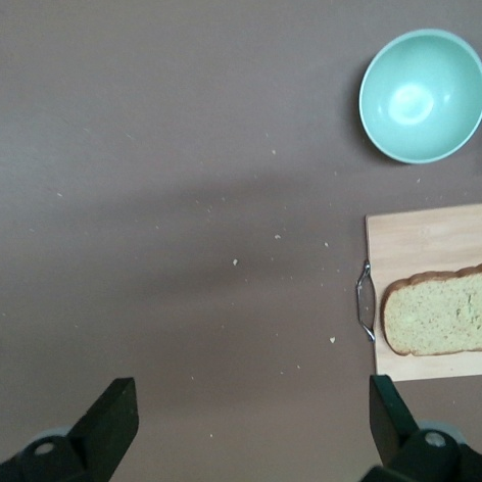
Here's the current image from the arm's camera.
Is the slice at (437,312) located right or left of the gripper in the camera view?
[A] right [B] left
A
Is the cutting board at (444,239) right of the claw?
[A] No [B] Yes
B
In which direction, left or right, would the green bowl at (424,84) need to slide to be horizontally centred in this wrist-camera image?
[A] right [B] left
B
